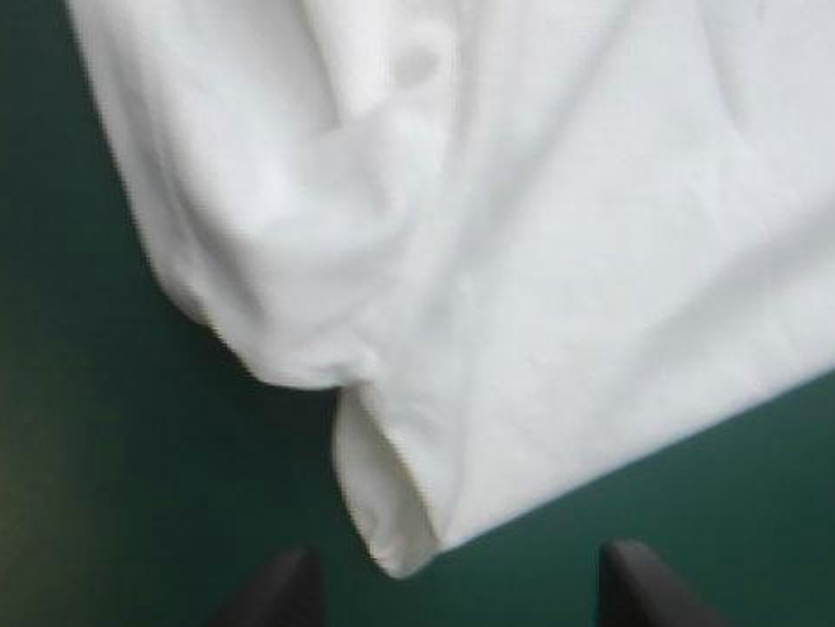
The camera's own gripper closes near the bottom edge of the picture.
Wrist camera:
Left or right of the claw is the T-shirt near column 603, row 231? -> Right for the T-shirt near column 603, row 231.
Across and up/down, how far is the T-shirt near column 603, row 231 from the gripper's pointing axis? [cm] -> Shift 4 centimeters right and 3 centimeters up.
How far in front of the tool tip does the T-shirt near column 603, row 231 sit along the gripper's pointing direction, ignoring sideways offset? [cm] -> 12 centimeters along the approach axis.
